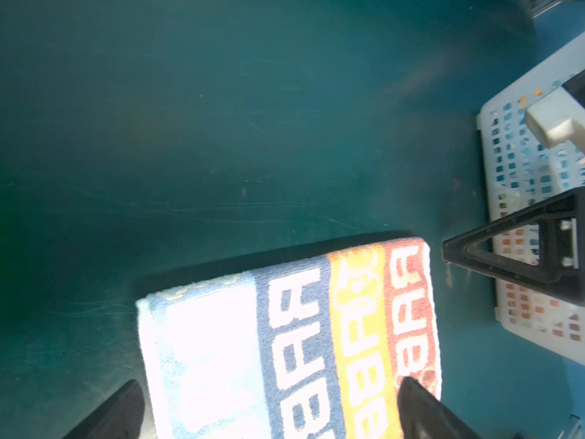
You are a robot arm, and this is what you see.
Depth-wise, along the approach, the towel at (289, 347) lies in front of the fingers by seven centimetres.
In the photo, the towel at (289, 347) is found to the right of the gripper.
